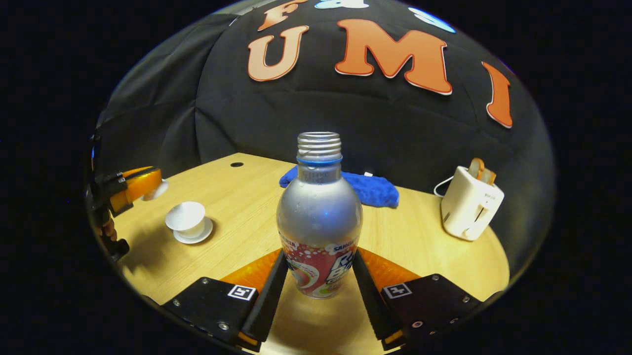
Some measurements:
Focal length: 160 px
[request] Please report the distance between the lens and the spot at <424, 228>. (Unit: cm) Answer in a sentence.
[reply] In camera coordinates, the spot at <424, 228> has a depth of 31.0 cm.
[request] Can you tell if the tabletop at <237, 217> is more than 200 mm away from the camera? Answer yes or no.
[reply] Yes
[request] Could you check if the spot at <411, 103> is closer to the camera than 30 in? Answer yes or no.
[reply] Yes
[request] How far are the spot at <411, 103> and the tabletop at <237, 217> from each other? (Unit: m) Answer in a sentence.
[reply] The actual distance between the spot at <411, 103> and the tabletop at <237, 217> is close to 0.572 m.
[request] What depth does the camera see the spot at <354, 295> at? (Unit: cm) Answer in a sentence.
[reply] The distance from the camera to the spot at <354, 295> is 16.0 cm.
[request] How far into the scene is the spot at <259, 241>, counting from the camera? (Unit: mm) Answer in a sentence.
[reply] Looking through the camera, the spot at <259, 241> is about 253 mm away.
